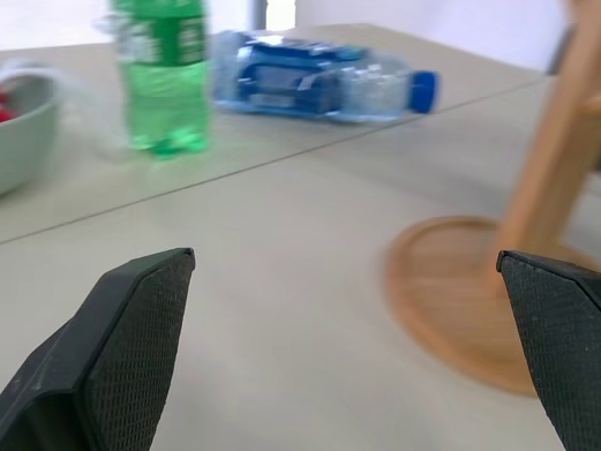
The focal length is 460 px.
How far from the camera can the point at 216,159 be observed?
35.7cm

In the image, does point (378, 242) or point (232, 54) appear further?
point (232, 54)

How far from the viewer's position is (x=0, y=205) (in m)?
0.28

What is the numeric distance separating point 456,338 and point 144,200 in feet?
0.70

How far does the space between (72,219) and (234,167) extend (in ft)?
0.40

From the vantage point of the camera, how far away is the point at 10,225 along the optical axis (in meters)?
0.27

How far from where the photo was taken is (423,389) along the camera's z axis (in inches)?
7.79

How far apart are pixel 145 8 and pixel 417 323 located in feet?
0.84

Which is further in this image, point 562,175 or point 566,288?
point 562,175

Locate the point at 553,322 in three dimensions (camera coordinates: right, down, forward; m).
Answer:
(0.045, 0.017, 0.080)

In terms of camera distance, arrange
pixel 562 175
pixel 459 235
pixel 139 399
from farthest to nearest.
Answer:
pixel 459 235 → pixel 562 175 → pixel 139 399

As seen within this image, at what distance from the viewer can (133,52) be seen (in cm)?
31.2

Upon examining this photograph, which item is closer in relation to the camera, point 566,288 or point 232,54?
point 566,288

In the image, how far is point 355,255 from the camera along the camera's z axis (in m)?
0.27

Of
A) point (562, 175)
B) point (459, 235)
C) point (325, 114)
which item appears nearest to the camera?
point (562, 175)

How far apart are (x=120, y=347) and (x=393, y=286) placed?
0.18 metres

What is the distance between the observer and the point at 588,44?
6.54 inches

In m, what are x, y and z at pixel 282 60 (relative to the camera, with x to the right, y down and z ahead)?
(-0.016, -0.148, 0.408)

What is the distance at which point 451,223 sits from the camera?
0.27 metres

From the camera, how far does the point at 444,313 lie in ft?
0.72

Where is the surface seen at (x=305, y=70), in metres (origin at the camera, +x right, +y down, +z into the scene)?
(0.004, -0.138, 0.407)

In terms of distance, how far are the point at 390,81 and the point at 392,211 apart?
16.1 centimetres

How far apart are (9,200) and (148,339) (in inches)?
10.25
